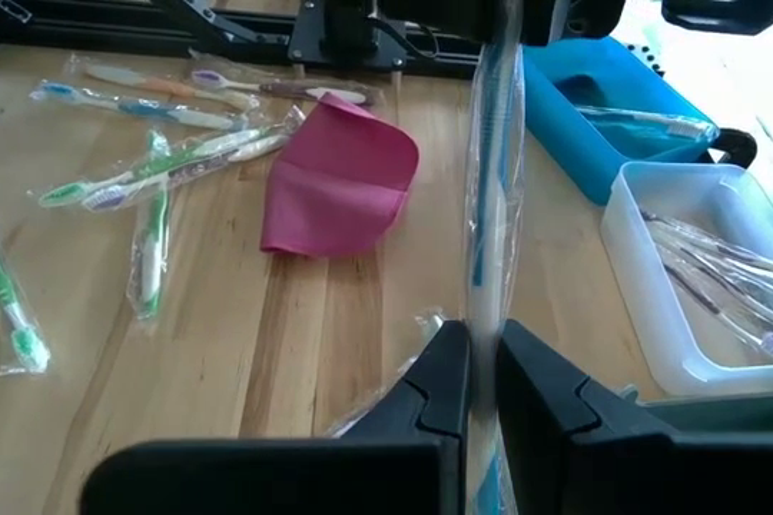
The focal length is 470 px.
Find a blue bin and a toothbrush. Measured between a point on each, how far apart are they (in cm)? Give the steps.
Blue bin: at (583, 66), depth ≈ 53.5 cm
Toothbrush: at (78, 97), depth ≈ 43.9 cm
Difference in the image plane ≈ 51.7 cm
Depth difference = 53.5 - 43.9 = 9.6 cm
Distance = sqrt(difference in the image plane^2 + depth difference^2) = sqrt(51.7^2 + 9.6^2) = 52.6 cm
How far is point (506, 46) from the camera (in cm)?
9.9
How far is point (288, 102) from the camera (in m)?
0.472
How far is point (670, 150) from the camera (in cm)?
41.7
